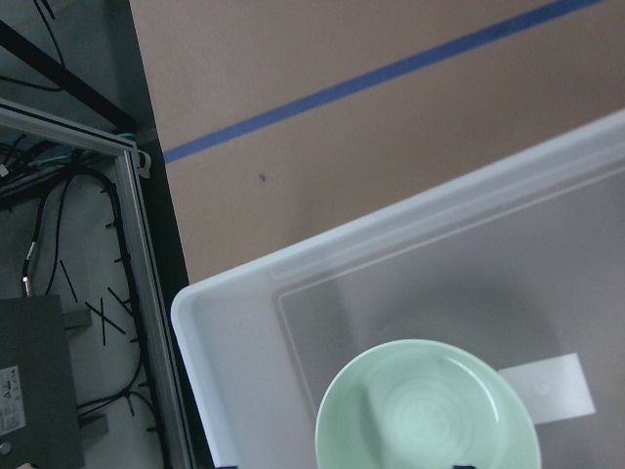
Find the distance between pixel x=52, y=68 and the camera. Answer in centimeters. Its depth is about 114.9 centimeters.
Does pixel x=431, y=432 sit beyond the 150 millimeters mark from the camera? Yes
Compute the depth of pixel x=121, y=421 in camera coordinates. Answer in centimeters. About 123.3 centimeters from the camera.
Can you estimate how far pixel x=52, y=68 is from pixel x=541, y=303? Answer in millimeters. I get 1275 millimeters.
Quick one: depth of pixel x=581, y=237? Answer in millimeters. It's 266 millimeters away.
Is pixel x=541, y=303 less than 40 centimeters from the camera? Yes
